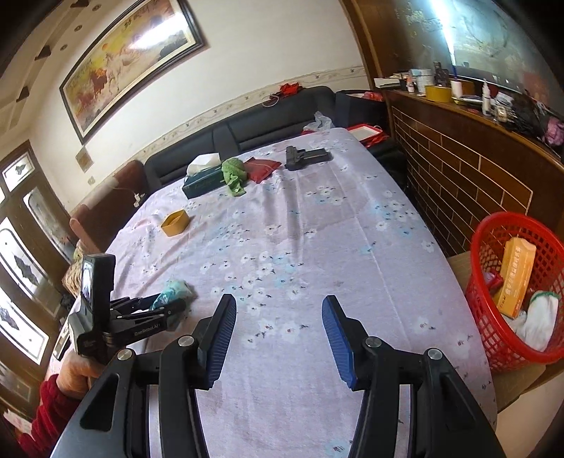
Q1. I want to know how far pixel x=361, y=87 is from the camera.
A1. approx. 52.1 in

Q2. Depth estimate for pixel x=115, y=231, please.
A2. approx. 58.6 in

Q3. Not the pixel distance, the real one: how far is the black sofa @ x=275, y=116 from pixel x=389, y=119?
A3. approx. 31.3 in

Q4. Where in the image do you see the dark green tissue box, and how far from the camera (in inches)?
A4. x=203, y=180, 23.0 in

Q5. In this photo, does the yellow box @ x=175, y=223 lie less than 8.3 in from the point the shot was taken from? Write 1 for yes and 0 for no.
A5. 0

